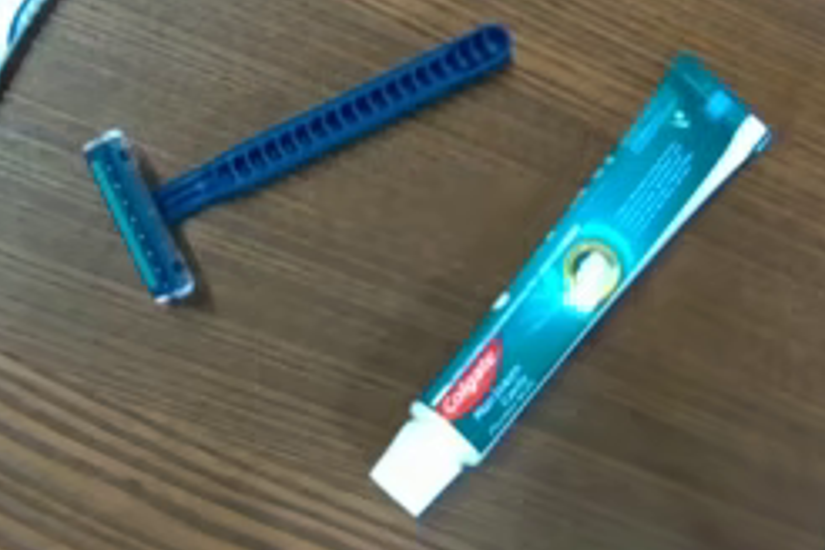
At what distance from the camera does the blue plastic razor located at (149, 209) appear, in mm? 268
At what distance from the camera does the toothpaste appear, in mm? 295
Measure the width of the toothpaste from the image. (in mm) 24
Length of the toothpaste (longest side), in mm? 142
